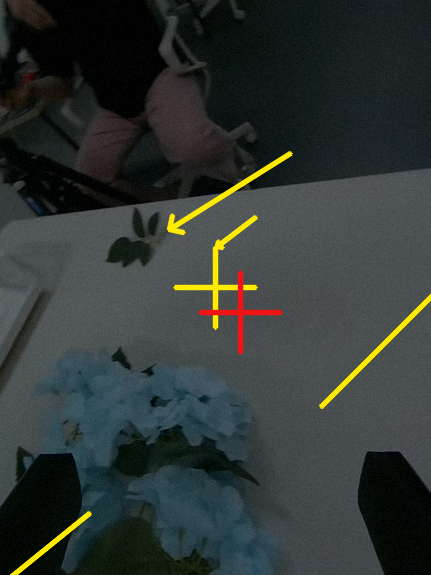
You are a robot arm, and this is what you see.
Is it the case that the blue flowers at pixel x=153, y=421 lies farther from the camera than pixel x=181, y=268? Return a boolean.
false

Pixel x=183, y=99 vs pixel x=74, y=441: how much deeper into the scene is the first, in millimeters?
approx. 834 mm

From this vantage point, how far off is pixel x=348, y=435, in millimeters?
approx. 341 mm

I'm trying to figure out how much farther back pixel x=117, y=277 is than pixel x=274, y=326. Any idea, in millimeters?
approx. 220 mm

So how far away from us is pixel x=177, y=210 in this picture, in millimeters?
approx. 653 mm

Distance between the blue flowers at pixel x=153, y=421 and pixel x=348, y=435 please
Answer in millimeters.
approx. 191 mm

